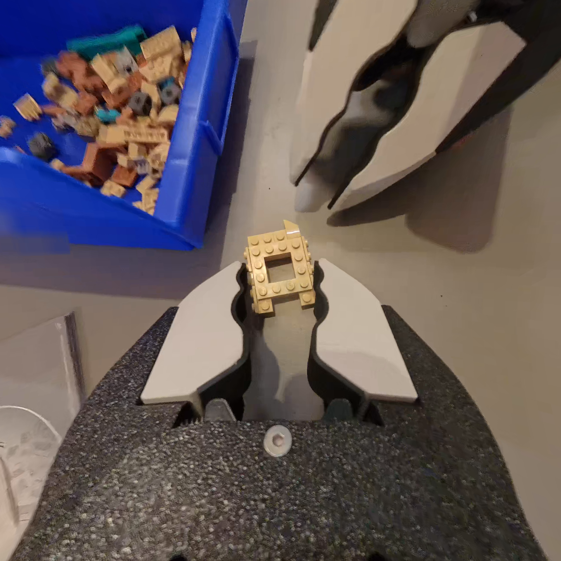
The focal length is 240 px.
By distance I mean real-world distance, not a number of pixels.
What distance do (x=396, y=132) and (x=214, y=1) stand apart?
0.451ft

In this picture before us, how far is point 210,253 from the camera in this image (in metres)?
0.16

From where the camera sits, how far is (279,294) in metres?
0.13

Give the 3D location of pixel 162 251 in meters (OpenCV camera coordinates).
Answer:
(-0.083, -0.021, 0.166)

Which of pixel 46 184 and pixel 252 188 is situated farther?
pixel 252 188

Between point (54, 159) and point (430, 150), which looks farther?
point (54, 159)

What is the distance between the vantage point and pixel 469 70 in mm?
93

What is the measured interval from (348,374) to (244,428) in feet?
0.10

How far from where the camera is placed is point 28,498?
0.13m

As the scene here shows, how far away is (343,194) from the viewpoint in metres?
0.13

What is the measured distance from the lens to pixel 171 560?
3.6 cm

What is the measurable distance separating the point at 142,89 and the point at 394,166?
202 mm

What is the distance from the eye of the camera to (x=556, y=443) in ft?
0.37

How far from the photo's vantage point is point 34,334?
0.16 metres

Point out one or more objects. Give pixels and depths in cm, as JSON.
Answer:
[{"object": "tan brick assembly", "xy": [280, 274], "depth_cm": 15.1}]

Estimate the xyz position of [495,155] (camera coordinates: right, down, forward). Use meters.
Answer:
(0.137, -0.080, 0.150)

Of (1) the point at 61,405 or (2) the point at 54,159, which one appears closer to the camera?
(1) the point at 61,405
